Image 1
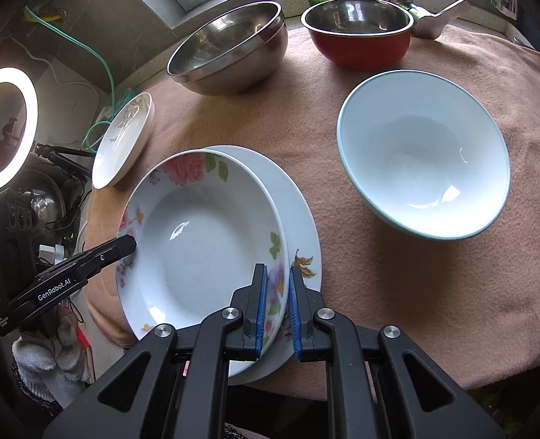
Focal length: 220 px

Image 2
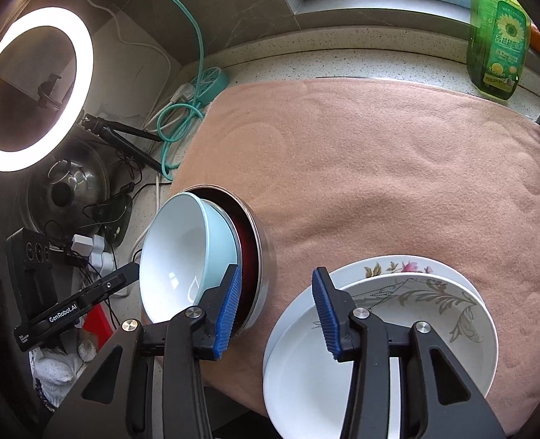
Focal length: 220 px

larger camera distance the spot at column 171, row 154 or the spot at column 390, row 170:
the spot at column 171, row 154
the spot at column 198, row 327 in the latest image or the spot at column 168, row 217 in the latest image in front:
the spot at column 198, row 327 in the latest image
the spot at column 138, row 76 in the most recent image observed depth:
14.5 inches
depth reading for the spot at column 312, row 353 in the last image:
5.8 inches
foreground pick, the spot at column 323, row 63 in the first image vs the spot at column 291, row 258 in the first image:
the spot at column 291, row 258 in the first image
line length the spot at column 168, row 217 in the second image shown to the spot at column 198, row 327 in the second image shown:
5.0 inches
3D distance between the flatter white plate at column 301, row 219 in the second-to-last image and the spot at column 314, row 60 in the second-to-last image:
7.4 inches
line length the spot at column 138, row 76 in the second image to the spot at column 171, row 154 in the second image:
9.4 inches
